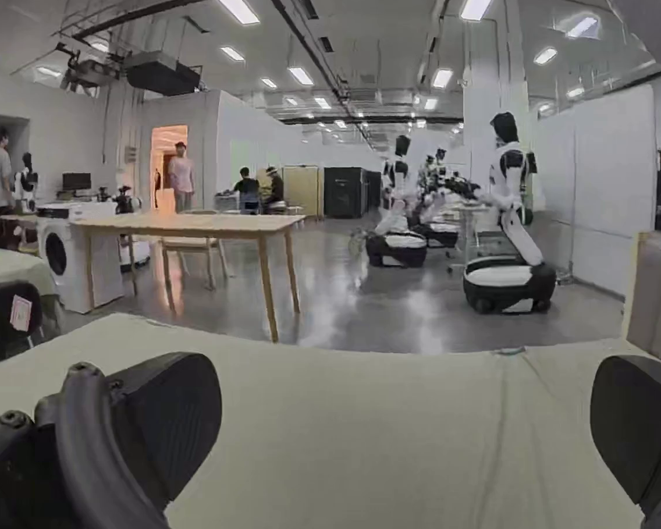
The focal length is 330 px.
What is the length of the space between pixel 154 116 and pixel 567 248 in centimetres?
844.3

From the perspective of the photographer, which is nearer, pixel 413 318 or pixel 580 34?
pixel 413 318

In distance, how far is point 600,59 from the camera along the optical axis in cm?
523.1

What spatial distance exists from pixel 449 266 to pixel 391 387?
2.985 metres

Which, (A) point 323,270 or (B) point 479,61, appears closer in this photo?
(A) point 323,270

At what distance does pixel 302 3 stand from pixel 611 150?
700.0 cm

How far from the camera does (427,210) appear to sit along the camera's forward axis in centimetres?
481.2

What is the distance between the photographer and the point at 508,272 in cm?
216.8

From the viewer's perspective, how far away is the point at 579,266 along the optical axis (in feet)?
8.312

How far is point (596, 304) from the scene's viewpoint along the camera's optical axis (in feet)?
6.821

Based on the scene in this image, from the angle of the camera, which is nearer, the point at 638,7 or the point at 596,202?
the point at 638,7

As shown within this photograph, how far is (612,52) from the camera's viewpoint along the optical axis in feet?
15.659

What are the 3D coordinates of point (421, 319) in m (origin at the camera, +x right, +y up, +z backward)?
(0.664, -0.423, -2.405)

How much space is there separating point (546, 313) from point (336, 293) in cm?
184.3

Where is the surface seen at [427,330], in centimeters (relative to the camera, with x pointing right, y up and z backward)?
(64.5, -47.2, -219.3)

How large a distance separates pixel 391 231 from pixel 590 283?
2.327 meters

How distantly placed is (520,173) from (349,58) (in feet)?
26.327

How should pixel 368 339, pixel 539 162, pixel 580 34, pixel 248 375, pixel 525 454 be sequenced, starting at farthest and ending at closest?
pixel 580 34 → pixel 539 162 → pixel 368 339 → pixel 248 375 → pixel 525 454

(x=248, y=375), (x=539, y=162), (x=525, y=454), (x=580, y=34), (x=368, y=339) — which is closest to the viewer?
(x=525, y=454)

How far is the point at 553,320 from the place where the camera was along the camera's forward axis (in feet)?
6.490

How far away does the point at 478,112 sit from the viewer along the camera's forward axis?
4989 mm

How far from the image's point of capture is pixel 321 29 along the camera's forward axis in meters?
6.951

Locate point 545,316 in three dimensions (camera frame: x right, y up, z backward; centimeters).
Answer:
(153.5, -45.1, -206.4)
